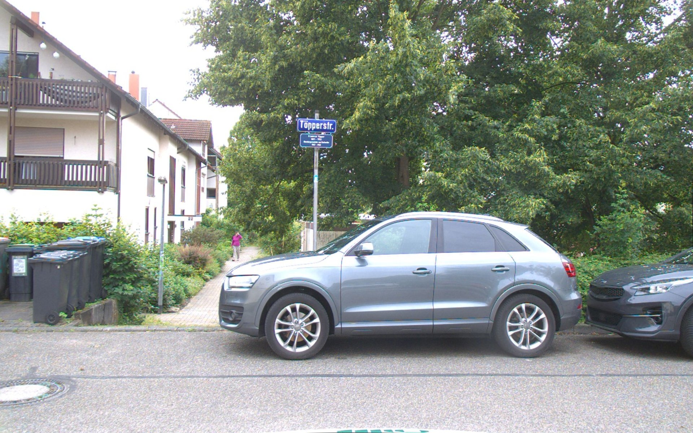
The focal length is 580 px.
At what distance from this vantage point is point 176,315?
52.7ft

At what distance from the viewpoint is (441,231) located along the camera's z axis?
6.64m

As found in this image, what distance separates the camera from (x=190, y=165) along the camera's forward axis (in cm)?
4290

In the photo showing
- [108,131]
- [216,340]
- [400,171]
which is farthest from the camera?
[108,131]

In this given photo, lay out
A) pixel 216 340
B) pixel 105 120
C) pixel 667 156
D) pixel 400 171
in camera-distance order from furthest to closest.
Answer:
pixel 105 120, pixel 400 171, pixel 667 156, pixel 216 340

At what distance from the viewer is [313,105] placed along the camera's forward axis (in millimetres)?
11189

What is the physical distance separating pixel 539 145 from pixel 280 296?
6.55 metres

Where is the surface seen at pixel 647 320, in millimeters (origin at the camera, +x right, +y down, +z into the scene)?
(3414, 1184, 6742)

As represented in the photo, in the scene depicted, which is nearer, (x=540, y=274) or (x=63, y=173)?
(x=540, y=274)

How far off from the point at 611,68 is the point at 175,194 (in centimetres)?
2702

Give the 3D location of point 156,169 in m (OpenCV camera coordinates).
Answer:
(-10.32, -2.19, 30.65)

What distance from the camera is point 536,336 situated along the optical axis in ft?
21.8

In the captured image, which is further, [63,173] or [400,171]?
[63,173]

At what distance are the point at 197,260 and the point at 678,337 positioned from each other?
19482mm

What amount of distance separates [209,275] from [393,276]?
19058 mm

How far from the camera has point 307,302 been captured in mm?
6276

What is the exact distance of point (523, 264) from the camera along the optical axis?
21.7 feet

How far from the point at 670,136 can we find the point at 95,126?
20.1 metres

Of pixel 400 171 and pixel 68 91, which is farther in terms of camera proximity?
pixel 68 91

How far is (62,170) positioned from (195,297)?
695 cm

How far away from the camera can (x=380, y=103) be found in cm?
936

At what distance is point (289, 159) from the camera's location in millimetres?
13702

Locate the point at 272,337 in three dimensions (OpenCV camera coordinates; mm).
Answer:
(-846, 1257, 6164)
